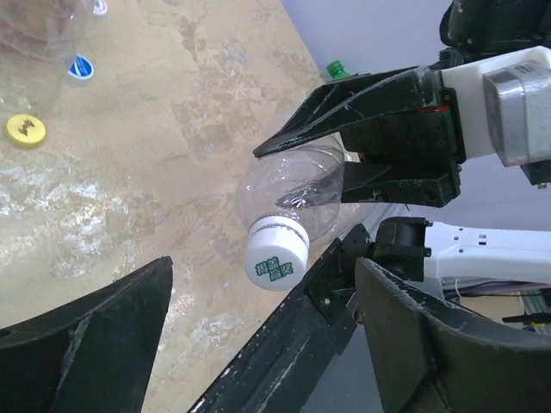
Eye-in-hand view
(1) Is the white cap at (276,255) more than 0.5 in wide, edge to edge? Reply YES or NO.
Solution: YES.
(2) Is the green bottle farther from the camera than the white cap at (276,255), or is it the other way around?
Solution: The green bottle.
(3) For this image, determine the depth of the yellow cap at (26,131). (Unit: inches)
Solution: 11.9 in.
